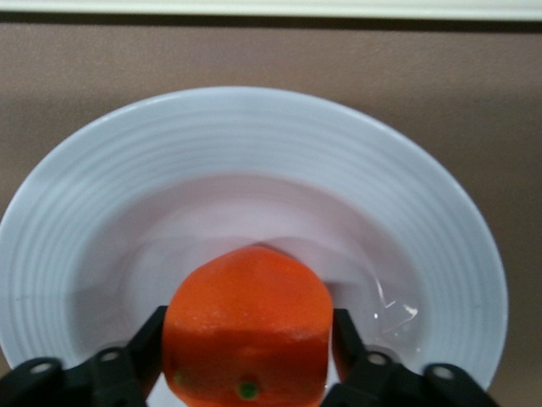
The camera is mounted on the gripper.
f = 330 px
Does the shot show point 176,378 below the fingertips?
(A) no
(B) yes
(B) yes
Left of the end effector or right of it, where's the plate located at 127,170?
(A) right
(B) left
(B) left
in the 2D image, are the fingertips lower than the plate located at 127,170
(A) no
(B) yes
(B) yes
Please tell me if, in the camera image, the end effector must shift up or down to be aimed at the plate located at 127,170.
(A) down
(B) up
(B) up
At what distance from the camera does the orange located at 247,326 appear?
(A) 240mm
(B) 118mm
(B) 118mm
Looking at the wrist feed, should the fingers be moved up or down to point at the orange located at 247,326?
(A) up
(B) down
(A) up
